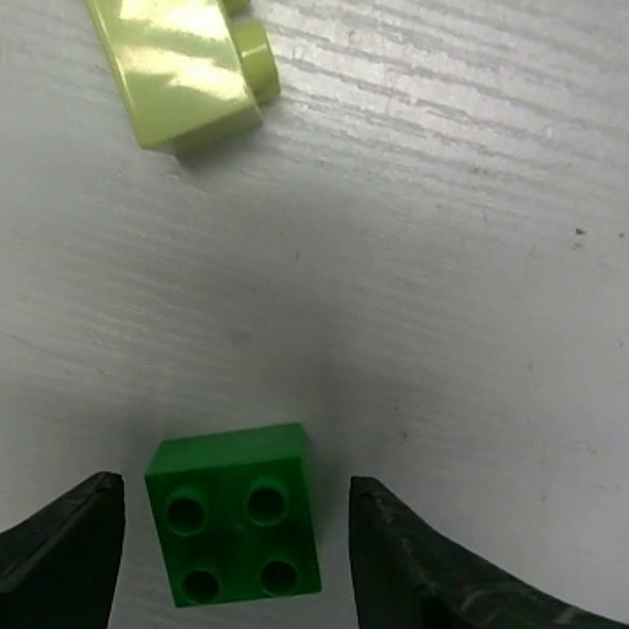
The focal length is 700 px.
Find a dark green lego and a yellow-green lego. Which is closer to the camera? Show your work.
Dark green lego: at (229, 493), depth: about 13.7 cm
Yellow-green lego: at (194, 73), depth: about 10.3 cm
Depths: 10.3 < 13.7
Closer: yellow-green lego
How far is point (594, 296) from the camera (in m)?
0.140
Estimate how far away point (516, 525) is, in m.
0.157
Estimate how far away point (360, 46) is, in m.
0.129
